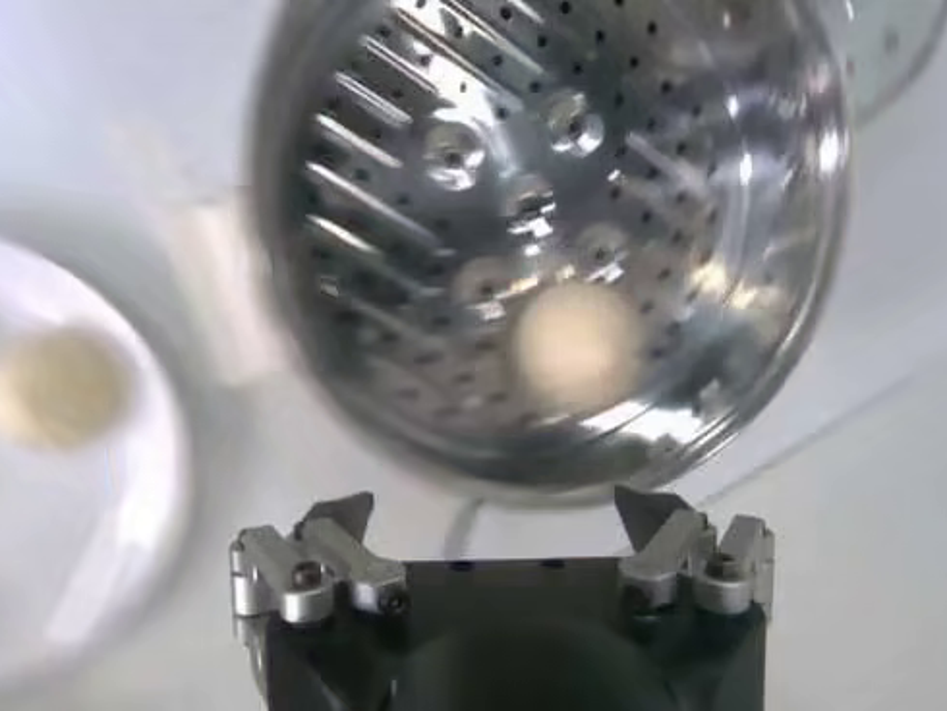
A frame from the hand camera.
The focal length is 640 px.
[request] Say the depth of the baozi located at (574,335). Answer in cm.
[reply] 34.7 cm
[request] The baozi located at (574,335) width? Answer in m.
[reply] 0.071 m
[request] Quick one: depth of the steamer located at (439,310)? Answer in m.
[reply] 0.358 m
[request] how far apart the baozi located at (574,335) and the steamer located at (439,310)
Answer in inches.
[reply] 3.0 in
